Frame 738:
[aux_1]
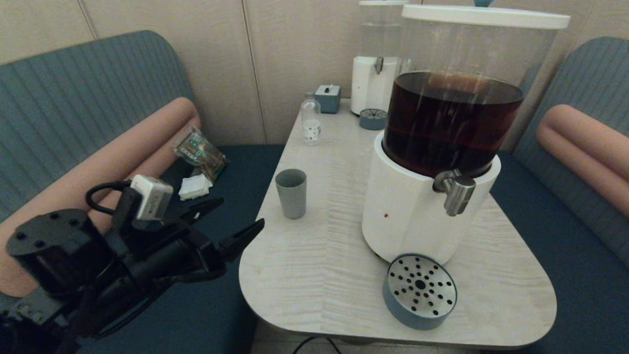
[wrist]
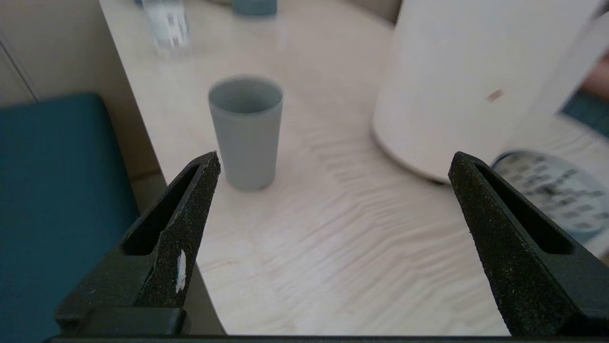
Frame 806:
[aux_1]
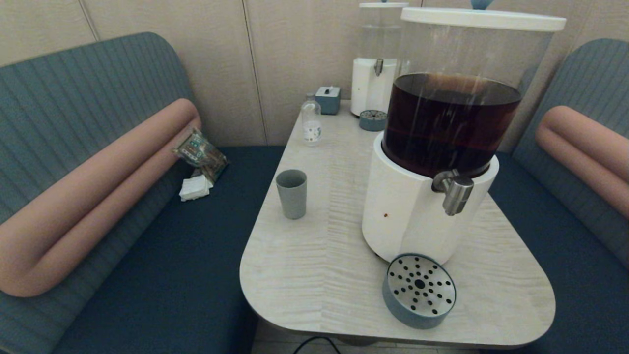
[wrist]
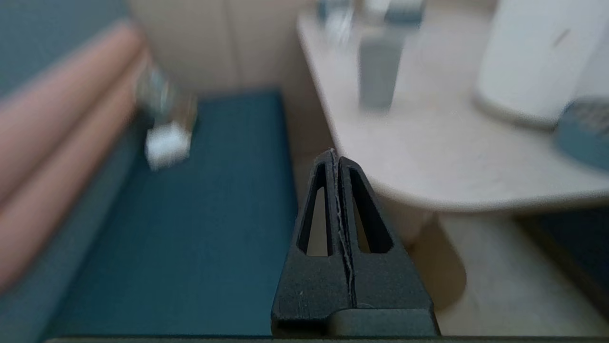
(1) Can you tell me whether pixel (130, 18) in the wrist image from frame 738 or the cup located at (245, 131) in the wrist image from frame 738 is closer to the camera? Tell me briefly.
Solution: The cup located at (245, 131) in the wrist image from frame 738, I think.
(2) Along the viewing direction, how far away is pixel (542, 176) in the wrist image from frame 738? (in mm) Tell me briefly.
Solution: About 347 millimetres.
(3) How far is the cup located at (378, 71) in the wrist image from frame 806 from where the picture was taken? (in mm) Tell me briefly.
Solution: That's 515 millimetres.
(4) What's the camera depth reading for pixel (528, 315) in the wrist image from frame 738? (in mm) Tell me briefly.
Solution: Maybe 74 millimetres.
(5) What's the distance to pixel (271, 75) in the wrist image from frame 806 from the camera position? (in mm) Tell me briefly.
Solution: Depth: 1463 millimetres.
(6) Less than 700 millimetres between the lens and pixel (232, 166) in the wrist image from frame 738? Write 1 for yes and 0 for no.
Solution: 1
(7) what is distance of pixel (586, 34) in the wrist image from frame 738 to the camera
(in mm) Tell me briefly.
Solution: The depth is 265 millimetres.
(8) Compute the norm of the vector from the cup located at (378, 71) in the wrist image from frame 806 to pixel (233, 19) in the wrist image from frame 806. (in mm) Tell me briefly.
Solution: 1003 millimetres or so.
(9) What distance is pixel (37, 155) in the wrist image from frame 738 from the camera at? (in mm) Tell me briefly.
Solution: That's 795 millimetres.
